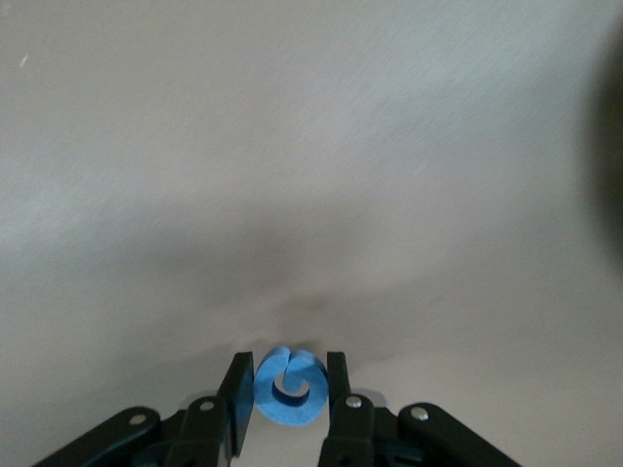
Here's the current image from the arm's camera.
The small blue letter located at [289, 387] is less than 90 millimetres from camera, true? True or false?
False.

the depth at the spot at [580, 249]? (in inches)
6.9 inches.

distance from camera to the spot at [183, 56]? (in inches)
6.3 inches.

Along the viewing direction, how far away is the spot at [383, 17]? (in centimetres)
15.9 centimetres.

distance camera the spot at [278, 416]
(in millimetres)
146 millimetres.

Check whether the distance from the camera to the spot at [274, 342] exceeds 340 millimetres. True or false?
False.

